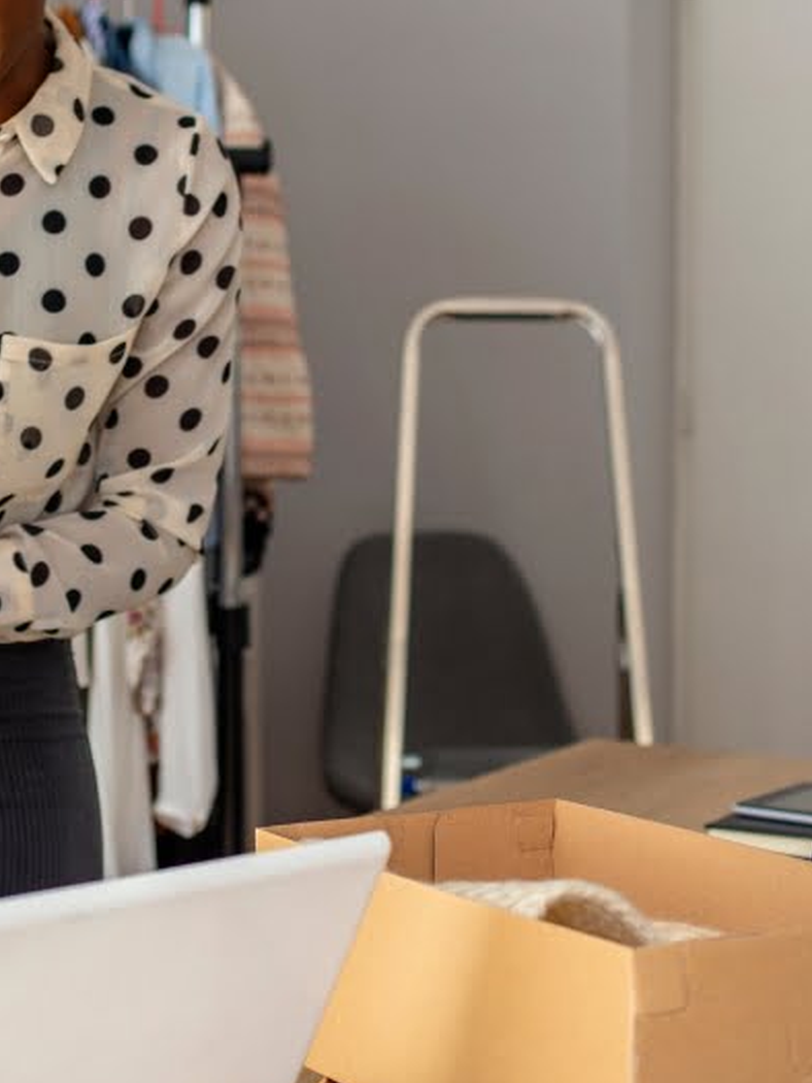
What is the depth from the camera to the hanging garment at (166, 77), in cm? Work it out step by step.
Edges: (126, 27), (221, 139)
True span parallel to the image plane: about 20.3 cm
Span in the image = sqrt((221 - 126)^2 + (139 - 27)^2) = 147 px
Focal length: about 2380 px
Depth = focal length * true span / span in the image = 2380 * 20.3 / 147 = 328.7 cm
